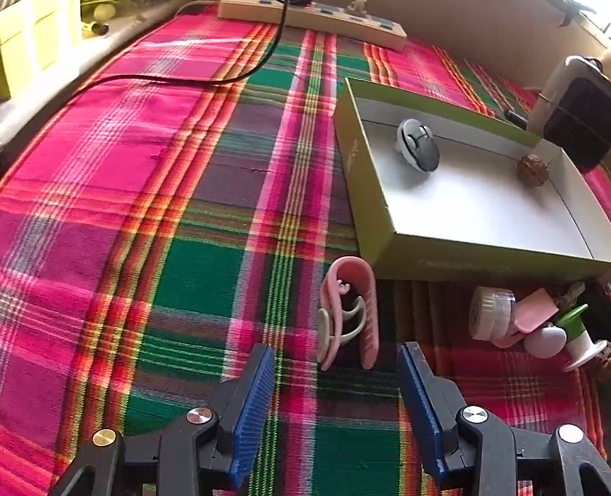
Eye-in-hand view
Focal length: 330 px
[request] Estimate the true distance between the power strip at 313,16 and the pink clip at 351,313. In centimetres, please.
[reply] 39.7 cm.
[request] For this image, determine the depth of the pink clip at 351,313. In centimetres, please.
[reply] 13.6 cm.
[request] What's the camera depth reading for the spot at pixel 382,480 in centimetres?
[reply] 10.7 cm.
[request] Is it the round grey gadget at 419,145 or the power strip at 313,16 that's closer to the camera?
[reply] The round grey gadget.
